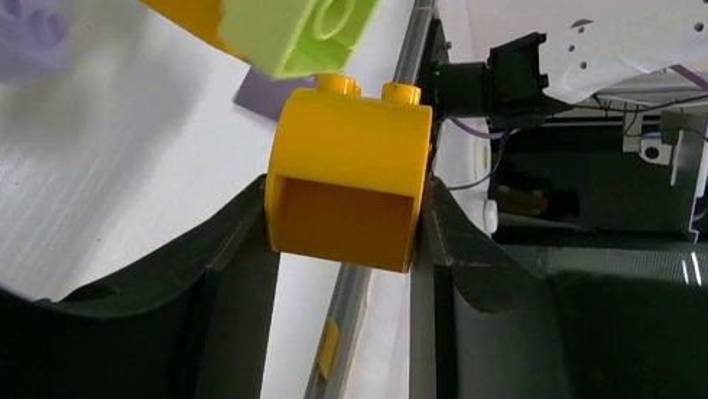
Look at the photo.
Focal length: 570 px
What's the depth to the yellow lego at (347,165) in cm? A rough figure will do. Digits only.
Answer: 12
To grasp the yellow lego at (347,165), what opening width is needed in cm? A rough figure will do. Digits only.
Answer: 3
